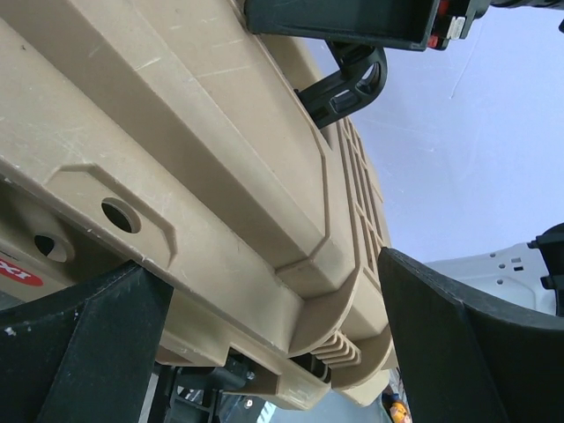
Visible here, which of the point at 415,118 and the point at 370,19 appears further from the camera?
the point at 415,118

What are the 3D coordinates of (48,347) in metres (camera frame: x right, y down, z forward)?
(-0.046, 0.026, 0.067)

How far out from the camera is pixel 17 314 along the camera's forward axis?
0.235ft

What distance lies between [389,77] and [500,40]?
171 mm

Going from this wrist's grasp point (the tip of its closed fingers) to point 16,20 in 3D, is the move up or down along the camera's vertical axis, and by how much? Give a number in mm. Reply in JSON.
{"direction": "up", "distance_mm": 66}

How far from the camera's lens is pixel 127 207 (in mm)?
108

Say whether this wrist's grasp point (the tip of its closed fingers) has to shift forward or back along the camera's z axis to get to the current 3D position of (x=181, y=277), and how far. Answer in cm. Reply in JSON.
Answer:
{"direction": "back", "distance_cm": 3.7}

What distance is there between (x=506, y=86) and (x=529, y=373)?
631 mm

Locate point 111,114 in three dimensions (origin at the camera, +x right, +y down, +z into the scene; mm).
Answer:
(-52, -30, 104)

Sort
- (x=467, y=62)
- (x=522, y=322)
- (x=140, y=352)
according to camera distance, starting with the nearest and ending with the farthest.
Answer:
(x=522, y=322)
(x=140, y=352)
(x=467, y=62)

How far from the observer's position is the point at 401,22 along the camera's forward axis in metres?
0.156

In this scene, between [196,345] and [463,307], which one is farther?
[196,345]

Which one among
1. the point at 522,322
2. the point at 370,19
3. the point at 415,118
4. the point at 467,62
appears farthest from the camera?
the point at 415,118

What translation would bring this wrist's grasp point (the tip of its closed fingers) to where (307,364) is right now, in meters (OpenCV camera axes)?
(0.019, 0.087, 0.088)

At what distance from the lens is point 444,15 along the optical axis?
0.156m

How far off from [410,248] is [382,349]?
0.596 meters

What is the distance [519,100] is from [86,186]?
2.156 ft

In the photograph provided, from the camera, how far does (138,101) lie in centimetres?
10.2

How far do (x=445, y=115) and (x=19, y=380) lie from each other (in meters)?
0.668

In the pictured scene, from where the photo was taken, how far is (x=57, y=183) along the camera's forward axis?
0.295 ft

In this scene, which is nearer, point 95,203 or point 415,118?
point 95,203

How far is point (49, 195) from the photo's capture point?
0.290ft

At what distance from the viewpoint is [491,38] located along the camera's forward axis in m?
0.533

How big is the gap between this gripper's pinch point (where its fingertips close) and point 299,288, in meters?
0.018

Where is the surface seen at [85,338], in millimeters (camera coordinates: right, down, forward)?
(-46, 29, 80)

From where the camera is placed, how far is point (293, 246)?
0.443 feet

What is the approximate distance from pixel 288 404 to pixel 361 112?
0.547m
